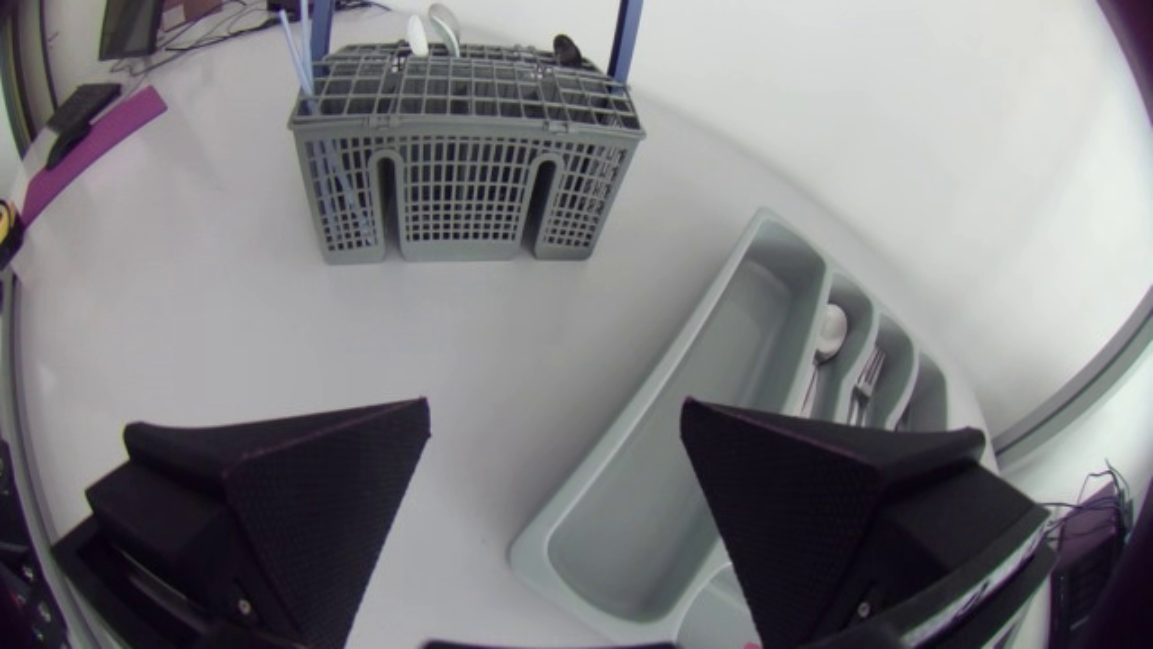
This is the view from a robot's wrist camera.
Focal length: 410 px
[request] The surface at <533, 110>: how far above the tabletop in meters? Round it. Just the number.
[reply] 0.12
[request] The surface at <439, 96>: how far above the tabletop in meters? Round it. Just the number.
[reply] 0.12
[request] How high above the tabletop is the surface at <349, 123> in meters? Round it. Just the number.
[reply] 0.12
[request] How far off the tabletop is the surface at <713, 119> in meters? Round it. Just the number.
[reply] 0.02
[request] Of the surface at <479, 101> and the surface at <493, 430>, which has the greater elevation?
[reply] surface at <479, 101>
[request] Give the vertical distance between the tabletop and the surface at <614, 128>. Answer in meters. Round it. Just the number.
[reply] 0.12
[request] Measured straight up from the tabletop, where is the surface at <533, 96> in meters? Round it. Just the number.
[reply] 0.12
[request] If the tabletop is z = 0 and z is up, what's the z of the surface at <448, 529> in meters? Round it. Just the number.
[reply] 0.00
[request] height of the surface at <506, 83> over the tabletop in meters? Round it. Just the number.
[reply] 0.13
